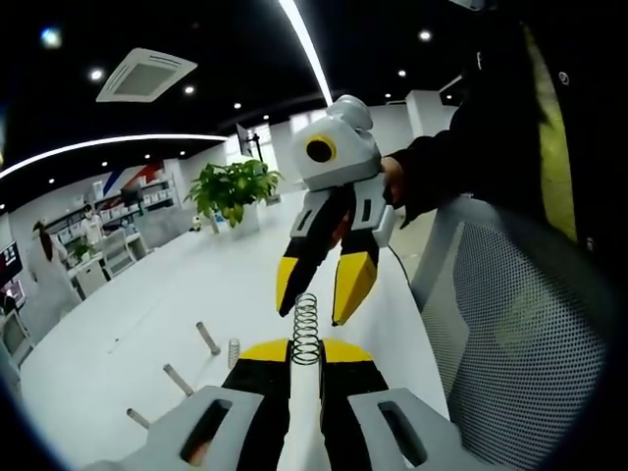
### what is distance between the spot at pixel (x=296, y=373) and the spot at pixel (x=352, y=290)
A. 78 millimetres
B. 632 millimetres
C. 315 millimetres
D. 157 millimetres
D. 157 millimetres

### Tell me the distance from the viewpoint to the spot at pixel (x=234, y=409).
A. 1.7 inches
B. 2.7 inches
A. 1.7 inches

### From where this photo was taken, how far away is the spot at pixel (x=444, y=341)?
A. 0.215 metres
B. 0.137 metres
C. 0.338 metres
A. 0.215 metres

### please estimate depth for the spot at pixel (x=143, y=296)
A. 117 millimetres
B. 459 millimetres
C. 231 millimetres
B. 459 millimetres

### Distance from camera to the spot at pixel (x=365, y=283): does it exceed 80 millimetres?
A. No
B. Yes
B. Yes

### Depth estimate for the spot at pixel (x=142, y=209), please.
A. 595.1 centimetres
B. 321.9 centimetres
B. 321.9 centimetres

